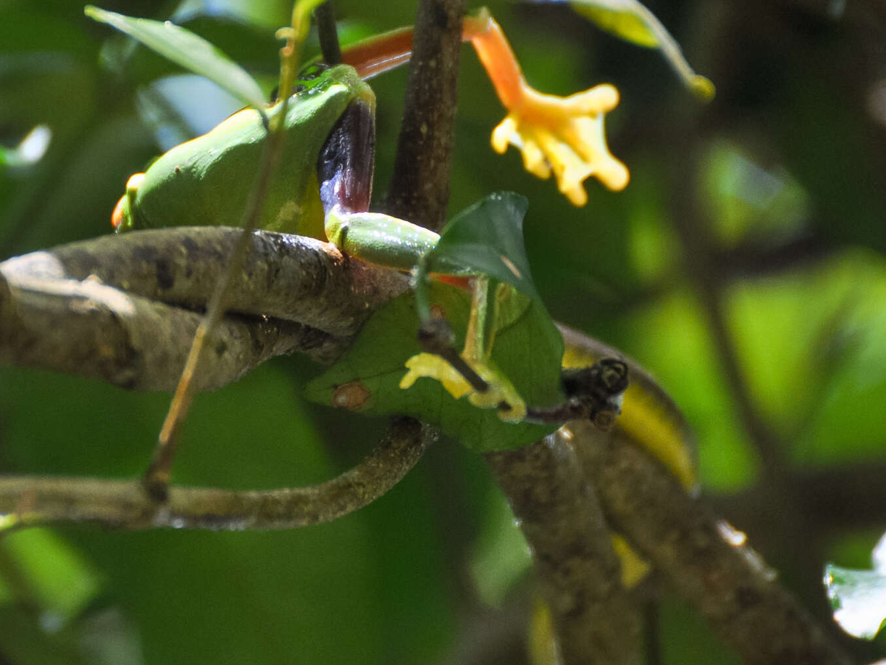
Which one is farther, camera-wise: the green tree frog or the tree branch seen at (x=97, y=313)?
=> The green tree frog
